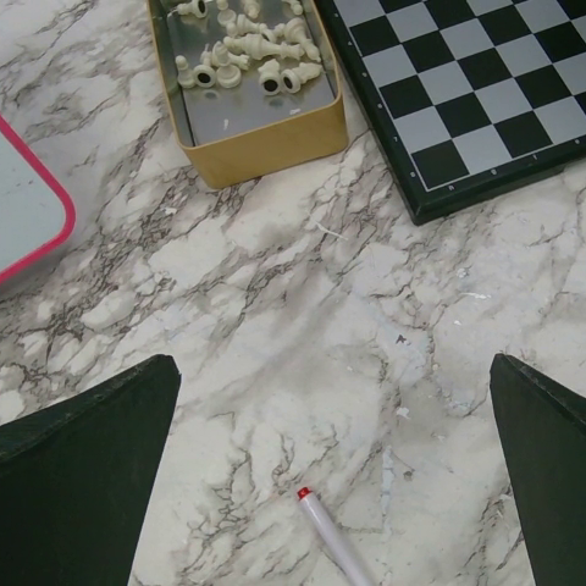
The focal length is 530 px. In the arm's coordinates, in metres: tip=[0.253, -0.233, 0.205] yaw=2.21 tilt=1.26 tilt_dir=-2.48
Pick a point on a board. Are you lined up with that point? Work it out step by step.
Board: at (506, 86)
Spot straight below the gripper: (367, 447)
Offset right in the picture ≈ 0.107 m
Offset up in the picture ≈ 0.251 m
Picture right, in the arm's axes = (cos(yaw), sin(yaw)) = (cos(2.21), sin(2.21)) = (-0.597, 0.803)
Picture up, in the arm's axes = (-sin(yaw), cos(yaw)) = (-0.803, -0.597)
Move = offset right · picture right + offset up · picture up = 0.107 · (-0.597, 0.803) + 0.251 · (-0.803, -0.597) = (-0.265, -0.064) m
Target = tip + move = (0.253, -0.233) + (-0.265, -0.064) = (-0.012, -0.297) m
Distance to move = √((-0.265)² + (-0.064)²) = 0.273 m
Lined up (within 0.02 m)? 0.273 ≥ 0.02, so no
